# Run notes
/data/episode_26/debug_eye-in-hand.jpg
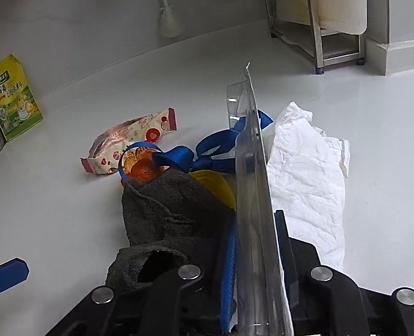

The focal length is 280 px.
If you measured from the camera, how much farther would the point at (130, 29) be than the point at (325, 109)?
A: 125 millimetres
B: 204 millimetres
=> B: 204 millimetres
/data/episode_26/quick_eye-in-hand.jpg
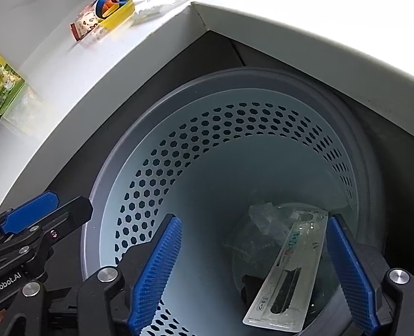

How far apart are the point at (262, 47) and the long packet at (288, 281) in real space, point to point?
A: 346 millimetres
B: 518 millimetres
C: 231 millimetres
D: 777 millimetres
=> C: 231 millimetres
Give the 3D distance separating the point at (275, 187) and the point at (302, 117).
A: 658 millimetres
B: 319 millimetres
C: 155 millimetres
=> C: 155 millimetres
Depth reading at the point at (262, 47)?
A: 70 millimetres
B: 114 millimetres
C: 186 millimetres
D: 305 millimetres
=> C: 186 millimetres
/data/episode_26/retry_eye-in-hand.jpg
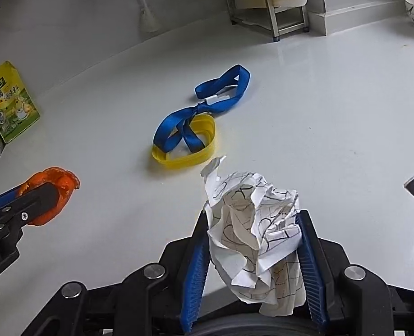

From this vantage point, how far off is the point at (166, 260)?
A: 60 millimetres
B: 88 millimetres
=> B: 88 millimetres
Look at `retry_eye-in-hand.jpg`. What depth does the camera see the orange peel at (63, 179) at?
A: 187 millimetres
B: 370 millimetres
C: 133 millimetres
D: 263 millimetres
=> A: 187 millimetres
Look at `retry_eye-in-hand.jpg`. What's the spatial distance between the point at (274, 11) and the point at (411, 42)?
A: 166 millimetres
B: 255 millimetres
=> B: 255 millimetres
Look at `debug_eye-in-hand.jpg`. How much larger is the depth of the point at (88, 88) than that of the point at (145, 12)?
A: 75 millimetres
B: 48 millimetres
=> A: 75 millimetres
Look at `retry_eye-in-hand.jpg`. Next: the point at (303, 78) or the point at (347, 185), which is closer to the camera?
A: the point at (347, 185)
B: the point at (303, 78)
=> A: the point at (347, 185)
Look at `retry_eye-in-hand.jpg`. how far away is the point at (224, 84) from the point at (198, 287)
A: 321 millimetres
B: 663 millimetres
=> A: 321 millimetres
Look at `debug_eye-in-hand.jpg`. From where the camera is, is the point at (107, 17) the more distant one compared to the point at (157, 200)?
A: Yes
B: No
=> A: Yes
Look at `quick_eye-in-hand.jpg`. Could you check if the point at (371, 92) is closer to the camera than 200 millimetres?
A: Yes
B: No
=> A: Yes
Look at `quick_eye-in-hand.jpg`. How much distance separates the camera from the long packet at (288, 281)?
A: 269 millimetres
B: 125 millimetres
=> A: 269 millimetres
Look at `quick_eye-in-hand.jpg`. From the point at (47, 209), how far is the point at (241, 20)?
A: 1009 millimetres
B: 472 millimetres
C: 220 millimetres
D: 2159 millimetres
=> C: 220 millimetres
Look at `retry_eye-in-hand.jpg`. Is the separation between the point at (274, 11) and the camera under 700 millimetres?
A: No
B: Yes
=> B: Yes
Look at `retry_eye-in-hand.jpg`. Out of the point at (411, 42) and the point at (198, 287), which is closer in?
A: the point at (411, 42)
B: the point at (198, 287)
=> B: the point at (198, 287)
